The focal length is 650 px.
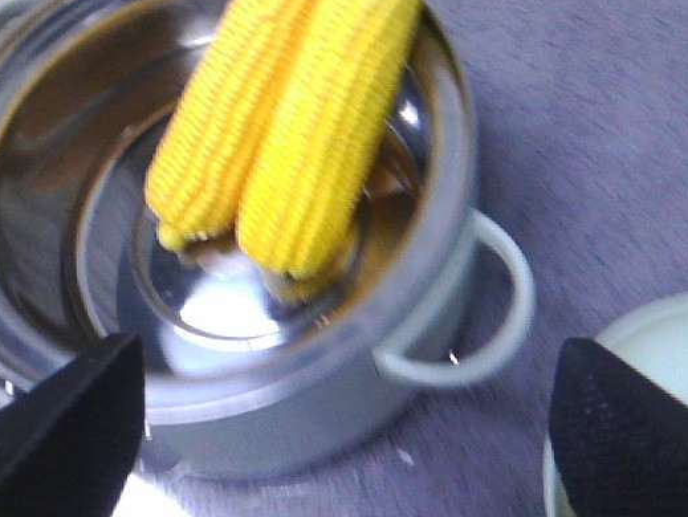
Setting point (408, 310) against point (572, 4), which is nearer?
point (408, 310)

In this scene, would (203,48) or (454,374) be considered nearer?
(454,374)

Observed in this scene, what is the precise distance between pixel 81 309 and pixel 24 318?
0.293 ft

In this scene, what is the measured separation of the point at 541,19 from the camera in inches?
18.00

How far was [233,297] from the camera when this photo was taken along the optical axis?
0.354 m

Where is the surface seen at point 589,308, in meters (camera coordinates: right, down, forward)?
(0.135, 0.027, 0.366)

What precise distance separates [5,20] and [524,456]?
1.143 feet

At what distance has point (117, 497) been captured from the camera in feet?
0.369

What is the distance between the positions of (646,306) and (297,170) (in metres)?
0.191

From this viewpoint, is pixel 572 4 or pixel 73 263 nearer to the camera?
pixel 73 263

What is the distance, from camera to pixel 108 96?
35.4cm

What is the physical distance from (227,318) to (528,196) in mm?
193

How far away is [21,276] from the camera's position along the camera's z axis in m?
0.295

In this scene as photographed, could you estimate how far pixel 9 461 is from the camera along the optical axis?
0.257ft

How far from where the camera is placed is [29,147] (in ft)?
1.059

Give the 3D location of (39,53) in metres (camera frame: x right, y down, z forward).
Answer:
(-0.148, -0.100, 0.321)

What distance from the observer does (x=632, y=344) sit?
1.100 feet

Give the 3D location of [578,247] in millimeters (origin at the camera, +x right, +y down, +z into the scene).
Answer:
(136, -7, 382)

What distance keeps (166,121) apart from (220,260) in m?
0.092

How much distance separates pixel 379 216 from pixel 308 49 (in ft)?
0.308

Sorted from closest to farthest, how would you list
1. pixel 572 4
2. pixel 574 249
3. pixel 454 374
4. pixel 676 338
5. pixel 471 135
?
pixel 454 374, pixel 471 135, pixel 676 338, pixel 574 249, pixel 572 4

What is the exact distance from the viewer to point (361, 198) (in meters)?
0.336

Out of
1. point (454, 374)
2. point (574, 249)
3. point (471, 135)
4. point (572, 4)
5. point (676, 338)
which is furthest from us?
point (572, 4)
